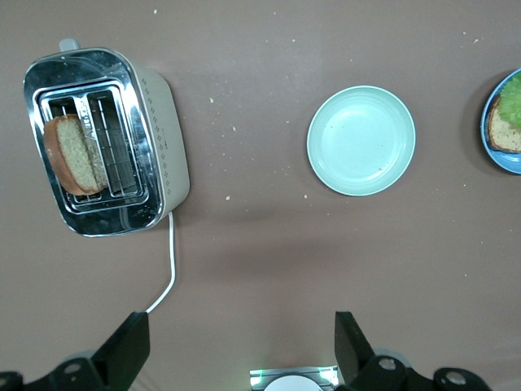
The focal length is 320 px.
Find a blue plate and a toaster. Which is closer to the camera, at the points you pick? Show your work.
Blue plate: at (362, 134), depth ~ 58.7 cm
Toaster: at (122, 102), depth ~ 40.7 cm
Compare the depths: 40.7 < 58.7
Answer: toaster
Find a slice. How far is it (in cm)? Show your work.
Pixel: (73, 155)
Edge pixels: (61, 116), (85, 195)
Apparent size = sqrt((85 - 61)**2 + (195 - 116)**2) = 83 px
Physical size ~ 10.3 cm
Distance from the camera = focal length * physical size / apparent size = 320 * 10.3 / 83 = 39.7 cm
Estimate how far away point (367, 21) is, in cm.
55.1
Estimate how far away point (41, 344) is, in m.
0.69
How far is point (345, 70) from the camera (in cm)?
56.8
